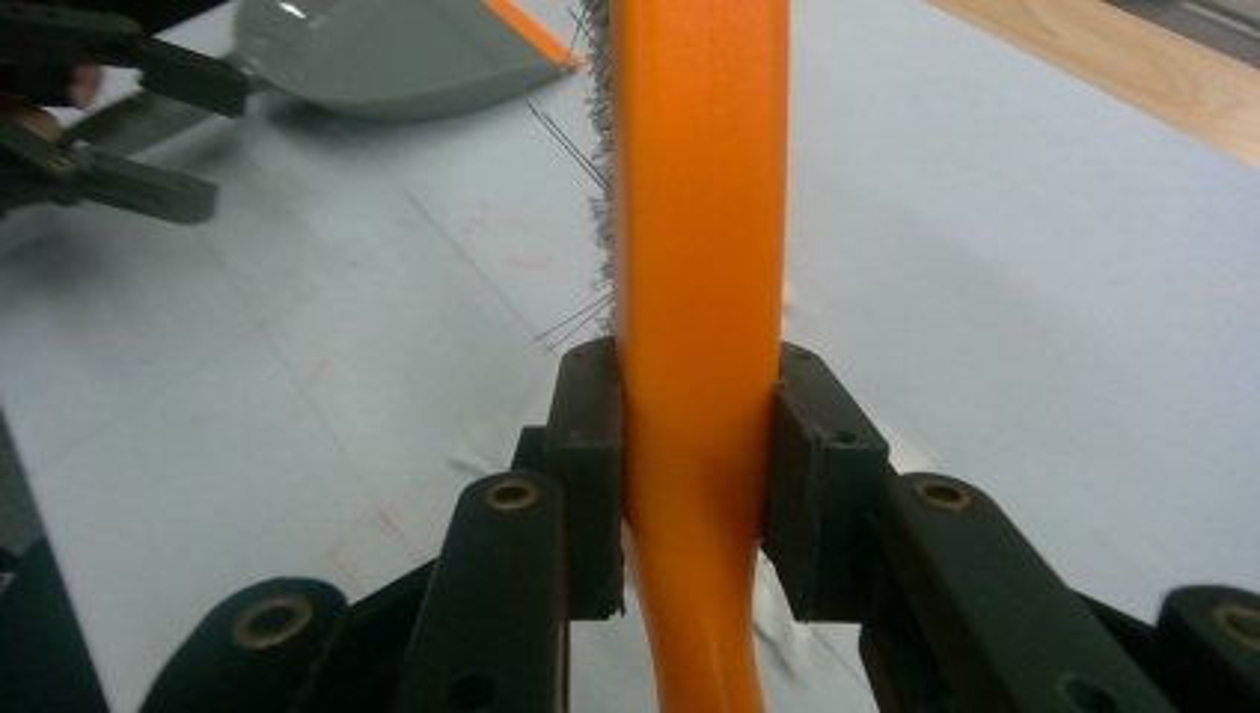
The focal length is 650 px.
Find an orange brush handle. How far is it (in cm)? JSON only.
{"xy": [696, 49], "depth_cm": 8.1}
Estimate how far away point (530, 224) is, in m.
0.310
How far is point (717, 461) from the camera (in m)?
0.090
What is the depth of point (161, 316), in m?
0.298
